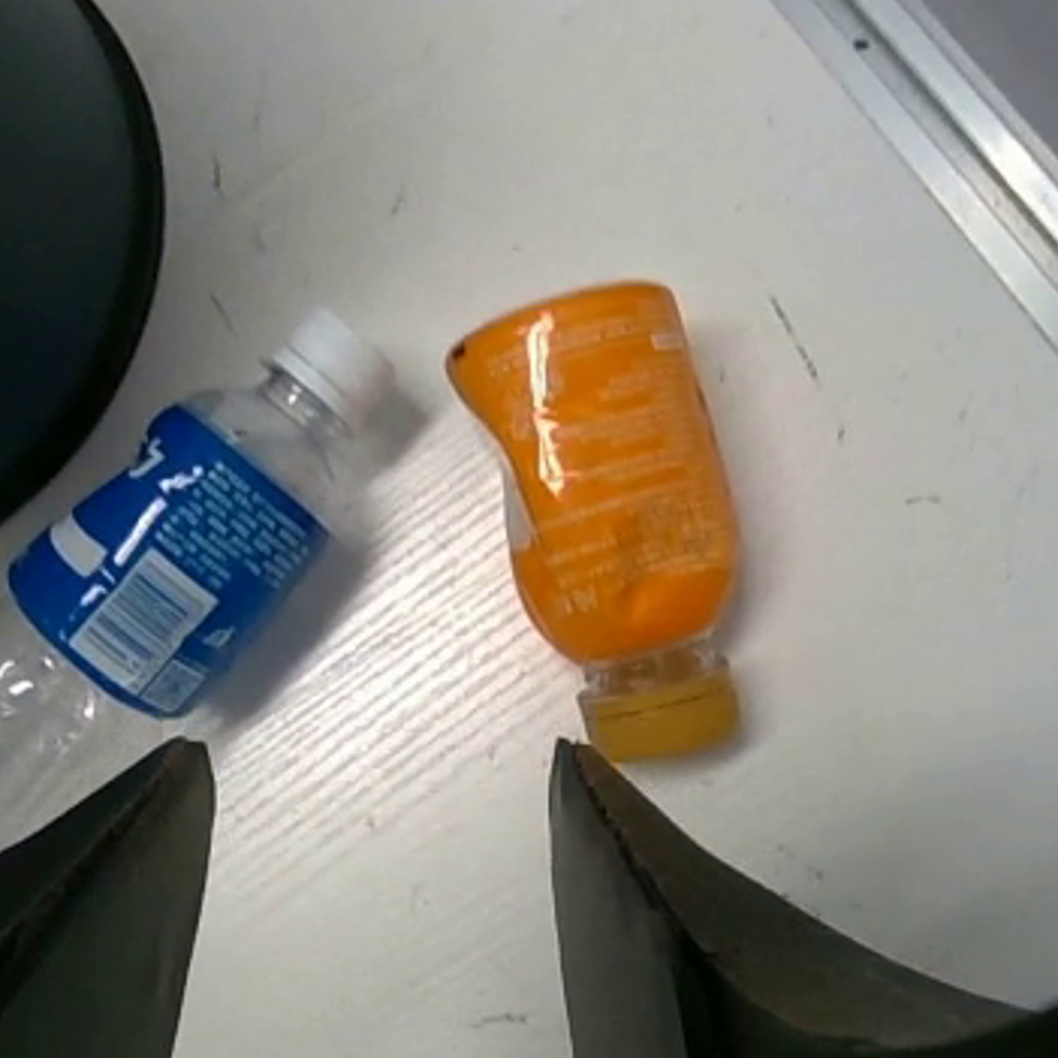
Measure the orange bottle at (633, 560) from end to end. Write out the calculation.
Actual size ≈ 11.8 cm
Edge pixels: (549, 299), (695, 750)
Size in the image = √((695 - 549)² + (750 - 299)²) = 474 px
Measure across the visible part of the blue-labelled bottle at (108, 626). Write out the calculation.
Actual size ≈ 5.9 cm
Edge pixels: (28, 547), (188, 706)
Size in the image = √((188 - 28)² + (706 - 547)²) = 226 px
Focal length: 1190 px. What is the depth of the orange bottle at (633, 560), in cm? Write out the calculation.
Depth = focal length × actual size / size in the image = 1190 × 11.8 / 474 = 29.6 cm
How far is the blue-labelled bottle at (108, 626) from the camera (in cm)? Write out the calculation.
Depth = focal length × actual size / size in the image = 1190 × 5.9 / 226 = 31.1 cm
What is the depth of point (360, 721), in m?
0.349
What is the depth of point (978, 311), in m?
0.326
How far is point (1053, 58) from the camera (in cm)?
33.3
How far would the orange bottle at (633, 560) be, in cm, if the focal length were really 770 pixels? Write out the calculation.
Depth = focal length × actual size / size in the image = 770 × 11.8 / 474 = 19.2 cm
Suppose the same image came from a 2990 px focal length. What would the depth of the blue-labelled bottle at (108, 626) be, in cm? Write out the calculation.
Depth = focal length × actual size / size in the image = 2990 × 5.9 / 226 = 78.1 cm
